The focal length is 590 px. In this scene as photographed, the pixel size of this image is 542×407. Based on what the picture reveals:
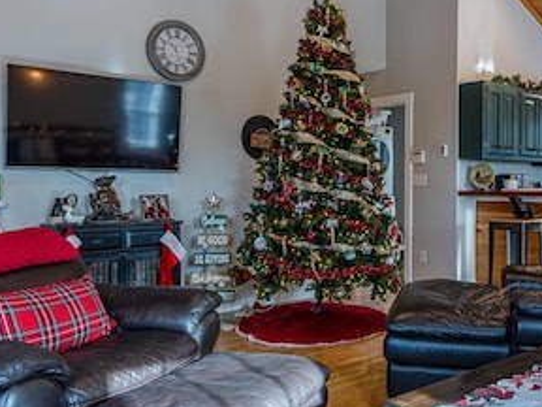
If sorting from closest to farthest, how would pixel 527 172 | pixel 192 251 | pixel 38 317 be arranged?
pixel 38 317 → pixel 192 251 → pixel 527 172

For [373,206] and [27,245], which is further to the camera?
[373,206]

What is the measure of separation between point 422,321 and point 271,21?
3.73 m

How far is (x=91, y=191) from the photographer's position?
15.9 feet

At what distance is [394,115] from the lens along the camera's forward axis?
20.7 ft

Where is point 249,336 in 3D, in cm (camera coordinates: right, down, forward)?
(-13, 97, 448)

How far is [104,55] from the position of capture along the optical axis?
4895 millimetres

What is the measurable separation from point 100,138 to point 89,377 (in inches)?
113

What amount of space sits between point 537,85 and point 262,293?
12.3 feet

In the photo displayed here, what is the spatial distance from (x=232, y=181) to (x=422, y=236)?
6.46ft

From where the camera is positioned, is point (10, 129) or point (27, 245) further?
point (10, 129)

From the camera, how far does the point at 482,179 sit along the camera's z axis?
18.5ft

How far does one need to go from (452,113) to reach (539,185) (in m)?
1.59

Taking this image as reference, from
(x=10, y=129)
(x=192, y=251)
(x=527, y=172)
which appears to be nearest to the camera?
(x=10, y=129)

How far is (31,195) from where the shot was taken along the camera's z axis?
15.1ft

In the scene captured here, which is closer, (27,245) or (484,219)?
(27,245)

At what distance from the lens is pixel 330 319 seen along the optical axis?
16.0 ft

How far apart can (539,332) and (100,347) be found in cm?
194

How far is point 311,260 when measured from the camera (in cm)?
459

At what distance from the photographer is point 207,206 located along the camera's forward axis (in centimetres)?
538

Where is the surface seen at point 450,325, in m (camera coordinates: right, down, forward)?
(0.87, 0.58, 2.77)

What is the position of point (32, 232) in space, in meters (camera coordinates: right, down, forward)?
(-1.07, 0.13, 2.96)

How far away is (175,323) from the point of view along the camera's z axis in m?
2.74
